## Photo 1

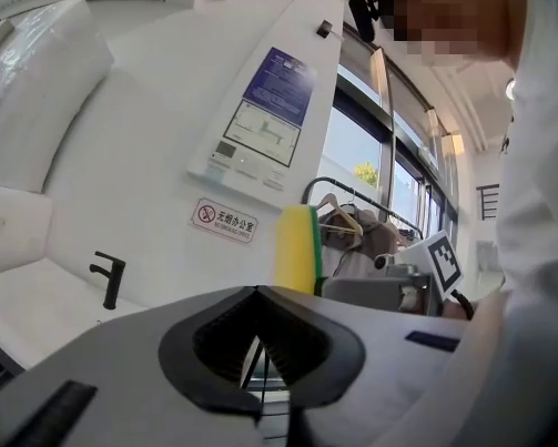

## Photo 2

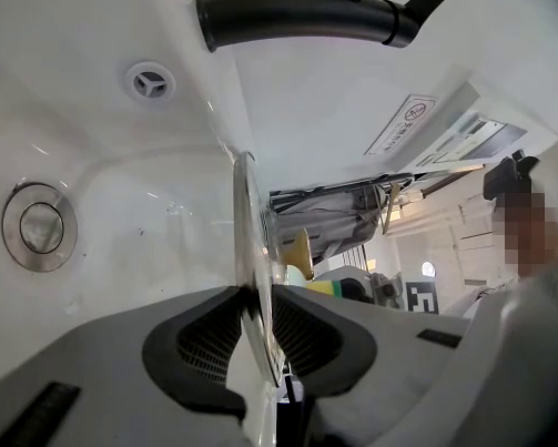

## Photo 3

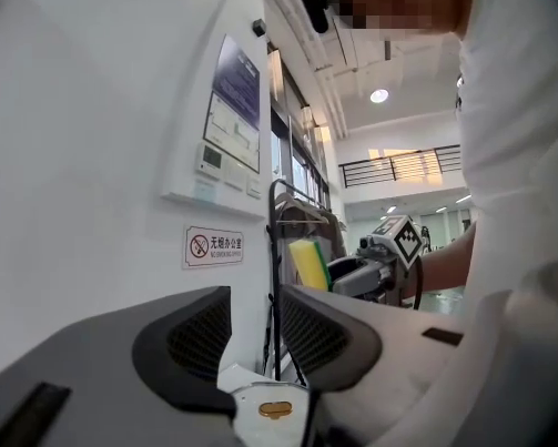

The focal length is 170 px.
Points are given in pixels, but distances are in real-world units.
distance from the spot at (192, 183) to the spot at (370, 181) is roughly 207 in
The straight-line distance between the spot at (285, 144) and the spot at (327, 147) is 119 in.
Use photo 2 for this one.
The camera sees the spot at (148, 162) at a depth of 5 in.
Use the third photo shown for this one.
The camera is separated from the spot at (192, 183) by 15 in.
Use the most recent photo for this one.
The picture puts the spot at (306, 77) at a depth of 117 in.
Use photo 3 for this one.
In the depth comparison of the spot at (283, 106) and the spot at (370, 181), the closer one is the spot at (283, 106).
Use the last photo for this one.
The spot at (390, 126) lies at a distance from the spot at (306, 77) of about 128 in.
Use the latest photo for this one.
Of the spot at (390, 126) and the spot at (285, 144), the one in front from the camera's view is the spot at (285, 144).
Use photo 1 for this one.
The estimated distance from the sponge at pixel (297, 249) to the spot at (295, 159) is 26 in.
